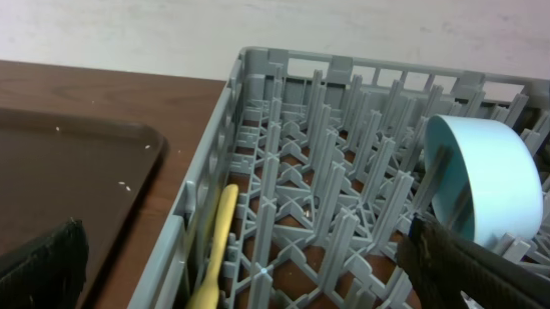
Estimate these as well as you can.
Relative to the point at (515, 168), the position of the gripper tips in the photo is lower.
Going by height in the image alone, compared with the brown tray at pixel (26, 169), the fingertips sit lower.
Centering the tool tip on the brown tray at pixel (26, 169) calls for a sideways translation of 24.0 cm to the left.
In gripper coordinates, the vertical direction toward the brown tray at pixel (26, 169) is down.
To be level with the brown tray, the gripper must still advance 23.3 cm.
